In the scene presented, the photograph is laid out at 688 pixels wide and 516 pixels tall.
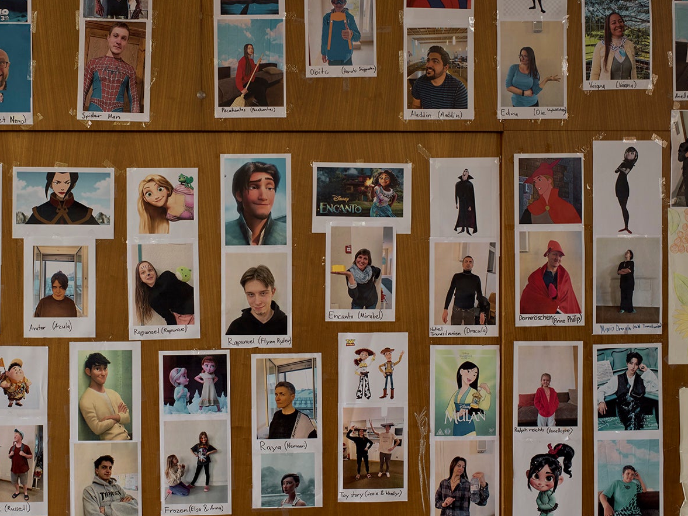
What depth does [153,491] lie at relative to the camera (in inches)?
94.7

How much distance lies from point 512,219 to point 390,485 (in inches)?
36.8

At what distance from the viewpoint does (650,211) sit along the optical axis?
8.54 ft

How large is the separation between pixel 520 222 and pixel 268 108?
886 mm

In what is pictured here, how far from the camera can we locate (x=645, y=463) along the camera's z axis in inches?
104

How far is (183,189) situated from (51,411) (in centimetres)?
81

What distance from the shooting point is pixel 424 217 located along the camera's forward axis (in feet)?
8.22

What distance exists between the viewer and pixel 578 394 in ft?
8.52

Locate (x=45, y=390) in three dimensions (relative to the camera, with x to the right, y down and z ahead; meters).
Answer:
(-0.94, 0.42, 2.34)

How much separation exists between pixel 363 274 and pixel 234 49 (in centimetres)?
82

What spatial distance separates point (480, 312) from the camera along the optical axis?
254cm

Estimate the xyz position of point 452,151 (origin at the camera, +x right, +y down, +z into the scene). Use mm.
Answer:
(341, -342, 2504)

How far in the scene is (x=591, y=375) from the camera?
103 inches

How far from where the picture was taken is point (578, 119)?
2546 mm

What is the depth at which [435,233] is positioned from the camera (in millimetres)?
2512

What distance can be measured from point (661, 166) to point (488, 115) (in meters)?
0.59

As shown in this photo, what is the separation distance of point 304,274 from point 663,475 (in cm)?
133

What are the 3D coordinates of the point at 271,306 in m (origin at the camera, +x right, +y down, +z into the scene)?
(-0.23, 0.15, 2.43)
